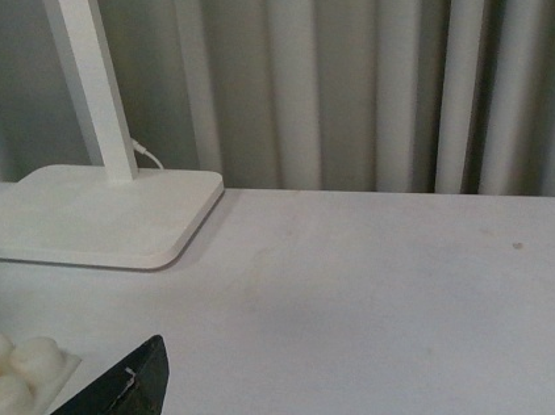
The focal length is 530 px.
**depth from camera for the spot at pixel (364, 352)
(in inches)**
around 13.1 in

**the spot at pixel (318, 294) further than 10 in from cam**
yes

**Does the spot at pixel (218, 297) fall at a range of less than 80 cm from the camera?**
yes

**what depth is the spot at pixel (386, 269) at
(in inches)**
around 16.2 in

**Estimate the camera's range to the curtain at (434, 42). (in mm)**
around 502 mm

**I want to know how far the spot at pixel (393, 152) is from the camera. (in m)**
around 0.552 m

